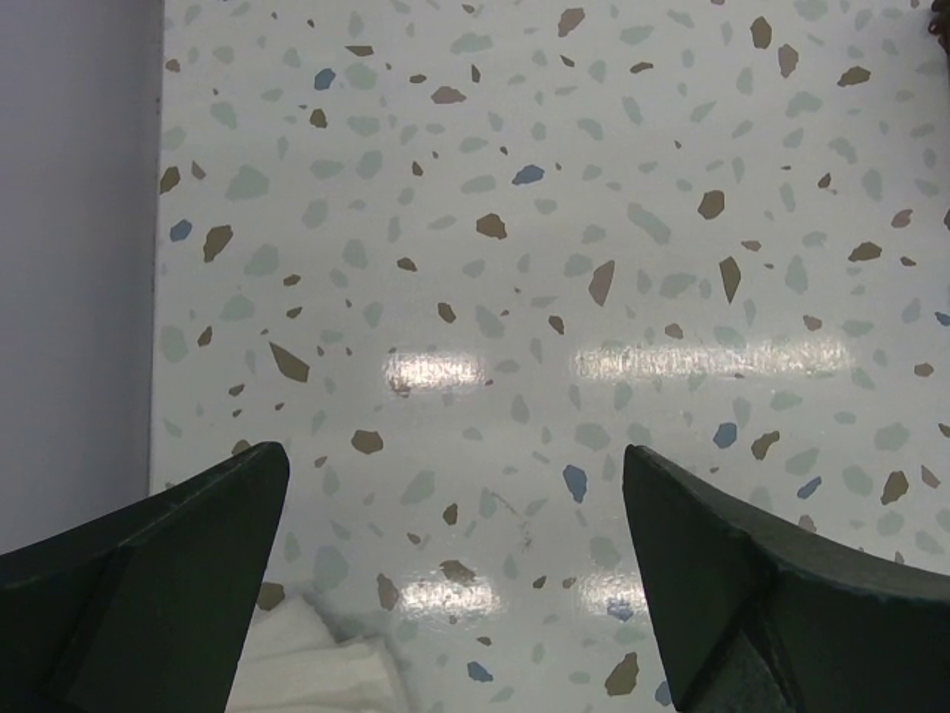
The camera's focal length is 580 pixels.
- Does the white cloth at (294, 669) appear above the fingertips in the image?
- No.
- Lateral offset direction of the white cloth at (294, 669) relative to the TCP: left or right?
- Left.
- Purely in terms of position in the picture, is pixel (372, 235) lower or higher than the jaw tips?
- Higher.
